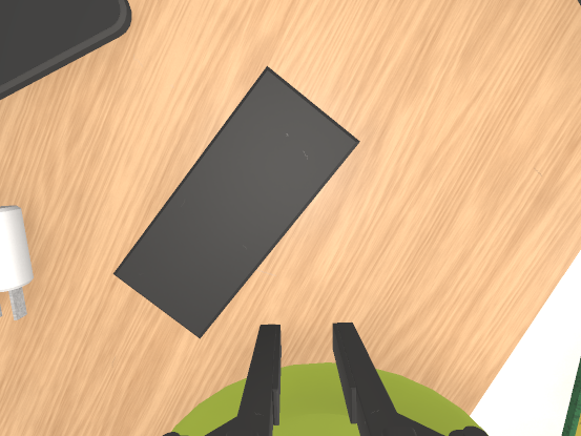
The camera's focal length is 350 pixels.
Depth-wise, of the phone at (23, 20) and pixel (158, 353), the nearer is the phone at (23, 20).
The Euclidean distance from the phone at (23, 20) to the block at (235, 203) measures 130 mm.
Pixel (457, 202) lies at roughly 163 mm from the camera.
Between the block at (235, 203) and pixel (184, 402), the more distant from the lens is pixel (184, 402).
